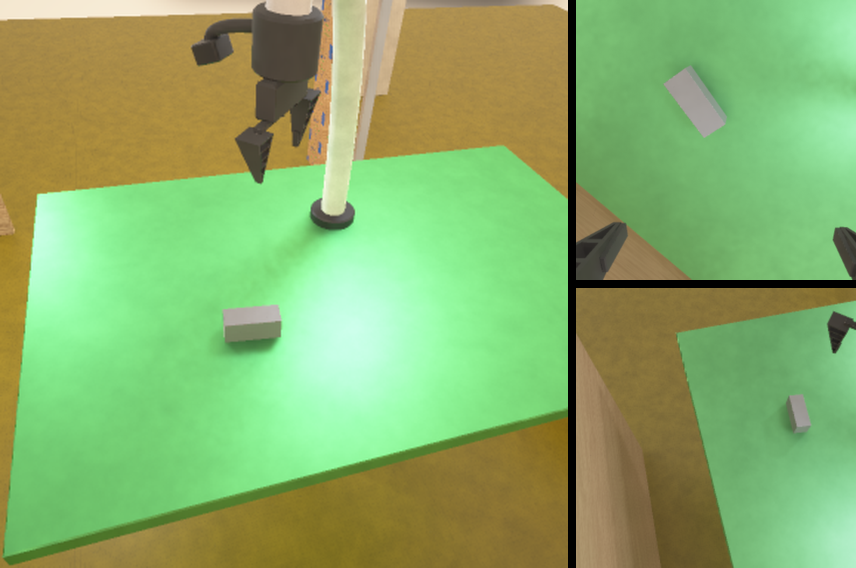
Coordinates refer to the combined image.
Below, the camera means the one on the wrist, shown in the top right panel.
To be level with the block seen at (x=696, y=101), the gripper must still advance 23.5 centimeters.
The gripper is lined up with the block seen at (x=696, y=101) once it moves 5.0 centimeters to the left and 1.0 centimeters up.
